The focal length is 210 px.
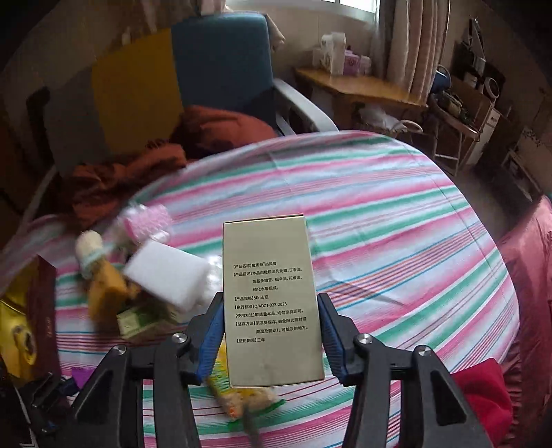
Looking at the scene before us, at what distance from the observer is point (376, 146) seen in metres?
0.409

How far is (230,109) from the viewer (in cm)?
73.1

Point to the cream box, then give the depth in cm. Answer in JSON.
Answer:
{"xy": [273, 303], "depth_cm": 11.4}

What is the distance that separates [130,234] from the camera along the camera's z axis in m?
0.250

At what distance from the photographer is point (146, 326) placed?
0.190 meters

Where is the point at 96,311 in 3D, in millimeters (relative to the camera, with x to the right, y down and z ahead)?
(-212, 86, 181)

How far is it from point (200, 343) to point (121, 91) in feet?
3.172

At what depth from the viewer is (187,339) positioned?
0.248ft

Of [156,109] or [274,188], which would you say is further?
[156,109]

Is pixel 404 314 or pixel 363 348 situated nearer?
pixel 363 348

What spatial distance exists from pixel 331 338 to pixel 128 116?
97.6 centimetres

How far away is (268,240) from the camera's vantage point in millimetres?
130

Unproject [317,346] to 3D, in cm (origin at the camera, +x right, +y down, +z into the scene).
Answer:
(2.5, 5.8, 10.3)

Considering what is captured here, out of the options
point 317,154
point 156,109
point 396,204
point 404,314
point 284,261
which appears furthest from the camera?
point 156,109

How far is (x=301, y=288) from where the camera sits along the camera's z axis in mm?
117

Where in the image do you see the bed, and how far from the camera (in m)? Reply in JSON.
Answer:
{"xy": [397, 241], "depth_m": 0.276}

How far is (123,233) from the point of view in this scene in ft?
0.875

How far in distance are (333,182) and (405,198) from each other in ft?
0.462

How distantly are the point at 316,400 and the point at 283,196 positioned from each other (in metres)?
0.285
